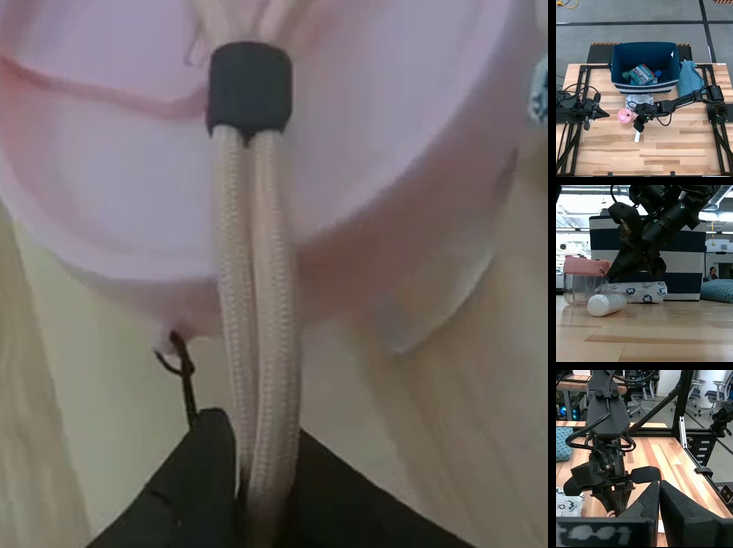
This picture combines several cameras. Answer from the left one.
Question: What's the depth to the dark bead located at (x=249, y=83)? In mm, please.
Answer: It's roughly 87mm from the lens.

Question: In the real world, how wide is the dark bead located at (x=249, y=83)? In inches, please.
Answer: Approximately 0.5in.

